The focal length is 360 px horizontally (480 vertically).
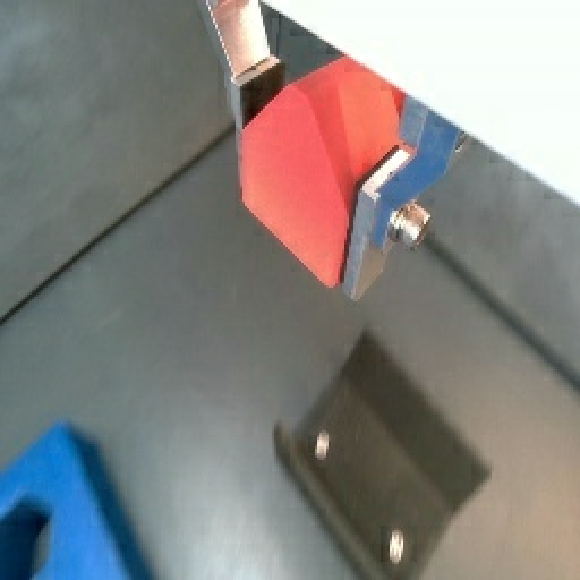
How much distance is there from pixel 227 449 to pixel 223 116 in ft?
0.933

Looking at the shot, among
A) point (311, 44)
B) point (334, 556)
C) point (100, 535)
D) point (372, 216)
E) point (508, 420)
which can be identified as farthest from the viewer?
point (311, 44)

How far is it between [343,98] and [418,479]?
23.9 centimetres

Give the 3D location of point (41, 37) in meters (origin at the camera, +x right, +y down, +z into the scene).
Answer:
(-0.222, -0.176, 0.323)

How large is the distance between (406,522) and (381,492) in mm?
23

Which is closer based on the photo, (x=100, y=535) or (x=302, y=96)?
(x=302, y=96)

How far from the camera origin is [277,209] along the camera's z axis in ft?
0.473

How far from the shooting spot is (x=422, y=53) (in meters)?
0.069

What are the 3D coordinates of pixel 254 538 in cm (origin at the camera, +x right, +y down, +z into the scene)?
(-2.2, 14.2, 27.1)

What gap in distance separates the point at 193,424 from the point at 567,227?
0.346 metres

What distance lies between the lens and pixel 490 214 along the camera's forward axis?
0.332 m

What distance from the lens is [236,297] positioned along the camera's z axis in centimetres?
35.0

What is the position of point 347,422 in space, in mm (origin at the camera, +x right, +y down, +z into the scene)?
(54, 82, 297)

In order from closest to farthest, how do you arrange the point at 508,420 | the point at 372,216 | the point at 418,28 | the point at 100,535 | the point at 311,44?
the point at 418,28 < the point at 372,216 < the point at 100,535 < the point at 508,420 < the point at 311,44

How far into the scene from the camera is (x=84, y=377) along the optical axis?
32.1 cm

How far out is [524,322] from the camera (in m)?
0.324

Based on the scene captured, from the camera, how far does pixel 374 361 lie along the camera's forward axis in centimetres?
29.1

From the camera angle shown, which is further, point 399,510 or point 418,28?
point 399,510

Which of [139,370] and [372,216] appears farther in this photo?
[139,370]

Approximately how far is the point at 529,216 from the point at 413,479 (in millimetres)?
204

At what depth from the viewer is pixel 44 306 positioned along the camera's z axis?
0.348 metres

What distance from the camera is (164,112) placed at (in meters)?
0.384

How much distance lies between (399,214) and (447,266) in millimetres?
283
